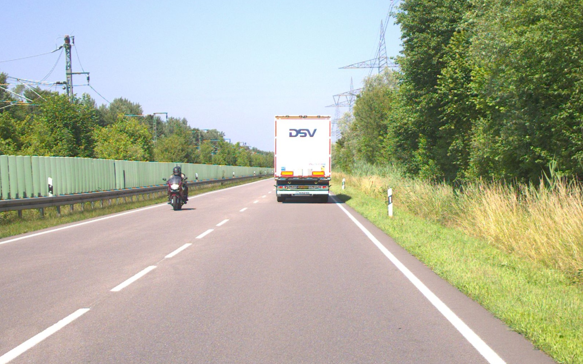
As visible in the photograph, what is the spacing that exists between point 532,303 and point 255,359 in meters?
4.34

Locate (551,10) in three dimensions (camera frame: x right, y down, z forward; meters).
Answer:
(5.58, -3.65, 26.70)

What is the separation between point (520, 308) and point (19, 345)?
211 inches

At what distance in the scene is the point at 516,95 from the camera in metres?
31.4

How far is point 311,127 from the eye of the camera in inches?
2187

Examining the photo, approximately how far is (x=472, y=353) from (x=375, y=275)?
7.53 meters

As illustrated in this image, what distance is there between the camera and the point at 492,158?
39.6m

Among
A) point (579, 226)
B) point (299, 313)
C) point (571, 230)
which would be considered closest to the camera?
point (299, 313)

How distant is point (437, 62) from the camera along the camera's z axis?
44798 millimetres

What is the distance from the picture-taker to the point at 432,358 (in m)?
10.1

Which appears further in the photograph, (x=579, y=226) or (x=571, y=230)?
(x=571, y=230)

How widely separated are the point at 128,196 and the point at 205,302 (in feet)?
123

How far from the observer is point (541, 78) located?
28168 millimetres

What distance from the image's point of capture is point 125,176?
50.1 meters

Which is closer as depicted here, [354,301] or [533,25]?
[354,301]

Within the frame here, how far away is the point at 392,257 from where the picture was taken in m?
21.7

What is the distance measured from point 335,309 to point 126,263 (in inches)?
270

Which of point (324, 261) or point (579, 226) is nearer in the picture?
point (579, 226)

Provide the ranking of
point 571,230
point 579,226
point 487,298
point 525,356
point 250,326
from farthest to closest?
point 571,230
point 579,226
point 487,298
point 250,326
point 525,356

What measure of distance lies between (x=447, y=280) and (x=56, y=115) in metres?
45.2

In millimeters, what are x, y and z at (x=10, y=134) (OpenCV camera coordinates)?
(-10822, -1836, 48264)

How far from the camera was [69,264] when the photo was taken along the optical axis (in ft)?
65.9

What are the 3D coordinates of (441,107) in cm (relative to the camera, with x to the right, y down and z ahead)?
(559, -275, 4639)
